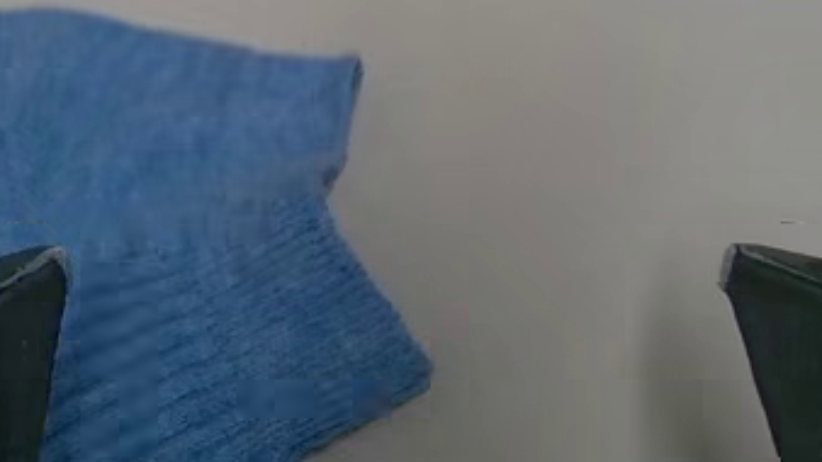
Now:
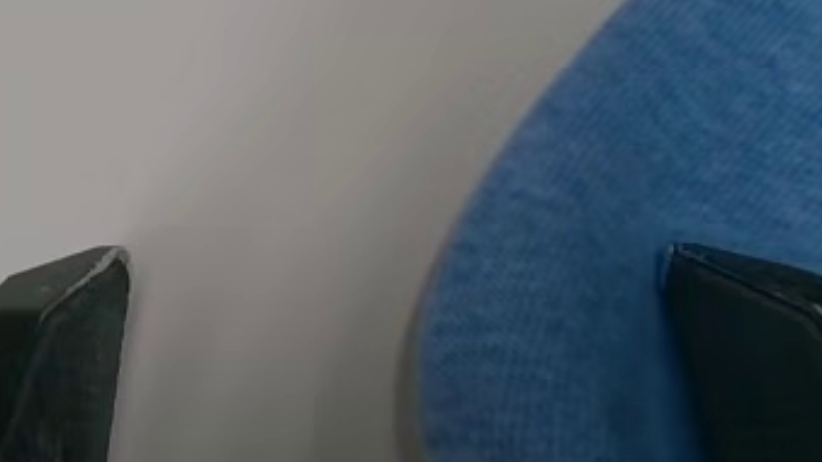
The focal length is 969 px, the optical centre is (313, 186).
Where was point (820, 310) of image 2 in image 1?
on the gripper
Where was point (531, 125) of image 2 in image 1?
moved
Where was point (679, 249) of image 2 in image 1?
on the gripper
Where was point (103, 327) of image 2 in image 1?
on the gripper
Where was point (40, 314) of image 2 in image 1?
on the gripper
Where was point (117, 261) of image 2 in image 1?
on the gripper
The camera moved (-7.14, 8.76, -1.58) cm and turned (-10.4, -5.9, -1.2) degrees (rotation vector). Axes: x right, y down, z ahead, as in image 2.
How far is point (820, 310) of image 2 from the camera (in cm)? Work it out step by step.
In image 1: it moves with the camera, so can't triangulate
Estimated depth ~ 7.4 cm
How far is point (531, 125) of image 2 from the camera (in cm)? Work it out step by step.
In image 1: it moved, so can't triangulate
Estimated depth ~ 10.5 cm
